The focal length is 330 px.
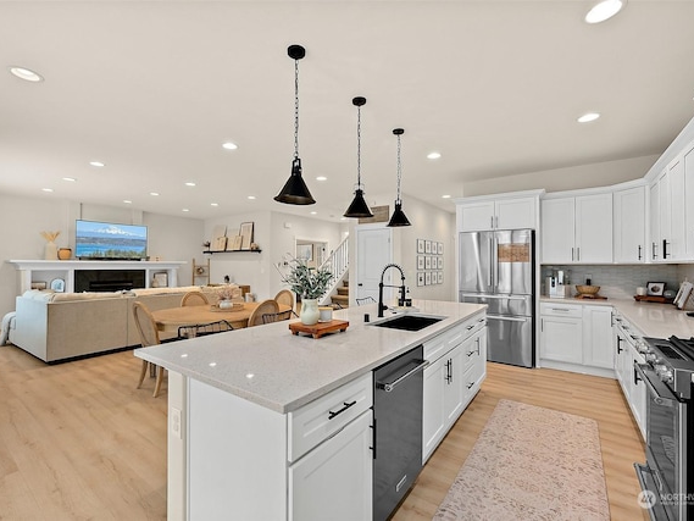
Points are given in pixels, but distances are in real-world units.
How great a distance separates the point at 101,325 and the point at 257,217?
4.84 meters

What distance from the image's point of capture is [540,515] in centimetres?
188

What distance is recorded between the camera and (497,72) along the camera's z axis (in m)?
2.41

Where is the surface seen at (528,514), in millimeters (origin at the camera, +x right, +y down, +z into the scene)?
(1007, 1411, 1890)

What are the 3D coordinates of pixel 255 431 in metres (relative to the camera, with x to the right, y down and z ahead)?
(-0.34, 0.63, 1.23)

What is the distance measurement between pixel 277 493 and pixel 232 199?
6.80 meters

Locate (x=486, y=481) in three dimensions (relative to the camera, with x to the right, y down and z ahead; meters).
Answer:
(0.88, 1.41, 2.16)

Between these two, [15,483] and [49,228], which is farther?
[49,228]

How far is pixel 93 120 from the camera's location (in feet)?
10.4

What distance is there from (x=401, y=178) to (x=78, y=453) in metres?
4.92

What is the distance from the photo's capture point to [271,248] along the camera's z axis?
28.7ft

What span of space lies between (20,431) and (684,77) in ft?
19.1

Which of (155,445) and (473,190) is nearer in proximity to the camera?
(155,445)

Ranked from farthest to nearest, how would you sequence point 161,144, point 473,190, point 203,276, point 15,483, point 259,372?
point 203,276 → point 473,190 → point 161,144 → point 15,483 → point 259,372

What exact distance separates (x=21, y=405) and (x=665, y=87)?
20.5 ft

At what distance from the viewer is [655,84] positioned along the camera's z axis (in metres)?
2.59

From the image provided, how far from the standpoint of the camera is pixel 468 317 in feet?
9.76

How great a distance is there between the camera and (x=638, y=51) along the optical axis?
2.18 m

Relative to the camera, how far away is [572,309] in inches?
167

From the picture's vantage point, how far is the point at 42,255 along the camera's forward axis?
7.32 m

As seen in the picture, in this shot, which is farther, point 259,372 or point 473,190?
point 473,190

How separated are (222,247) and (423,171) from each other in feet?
21.8

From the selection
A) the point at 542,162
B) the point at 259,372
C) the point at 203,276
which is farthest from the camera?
the point at 203,276
